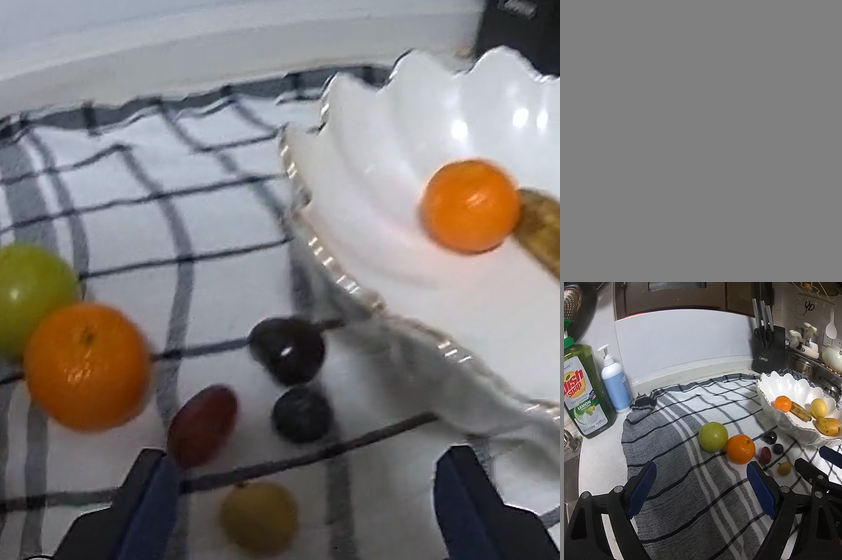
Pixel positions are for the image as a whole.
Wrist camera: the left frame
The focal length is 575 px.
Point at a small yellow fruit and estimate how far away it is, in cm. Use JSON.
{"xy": [260, 516], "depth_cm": 16.2}
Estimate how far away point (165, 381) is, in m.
0.220
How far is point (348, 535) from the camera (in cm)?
17.3
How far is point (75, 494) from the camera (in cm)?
18.2
